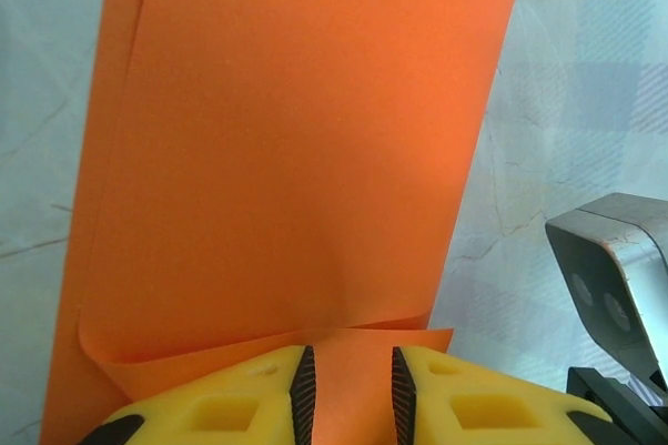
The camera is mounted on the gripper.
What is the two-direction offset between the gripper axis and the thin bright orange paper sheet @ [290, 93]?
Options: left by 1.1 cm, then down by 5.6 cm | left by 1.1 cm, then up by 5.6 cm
left by 1.1 cm, then up by 5.6 cm
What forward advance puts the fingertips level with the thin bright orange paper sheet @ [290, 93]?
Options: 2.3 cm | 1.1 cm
1.1 cm
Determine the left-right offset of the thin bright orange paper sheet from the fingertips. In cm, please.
Left by 1.1 cm
